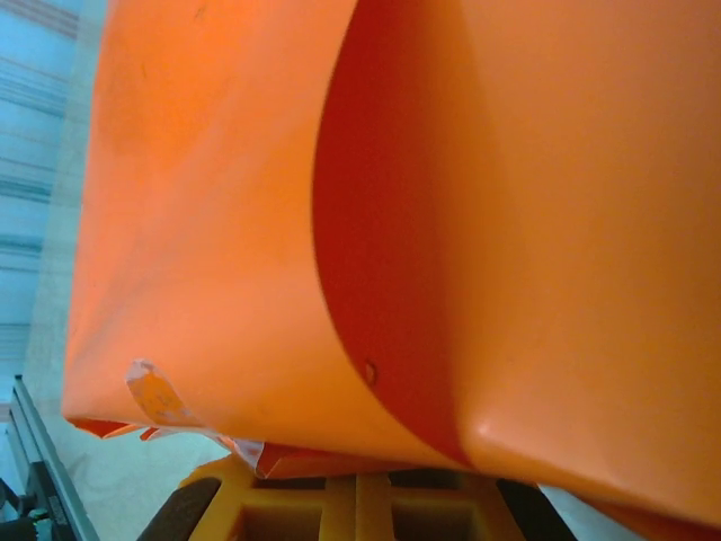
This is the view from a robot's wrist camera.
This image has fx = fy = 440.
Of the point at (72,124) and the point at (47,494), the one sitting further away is the point at (72,124).
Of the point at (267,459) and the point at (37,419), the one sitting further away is the point at (37,419).
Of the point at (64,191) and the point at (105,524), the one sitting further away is the point at (64,191).
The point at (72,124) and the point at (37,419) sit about 0.330 m from each other.
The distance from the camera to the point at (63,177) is 0.512 m.
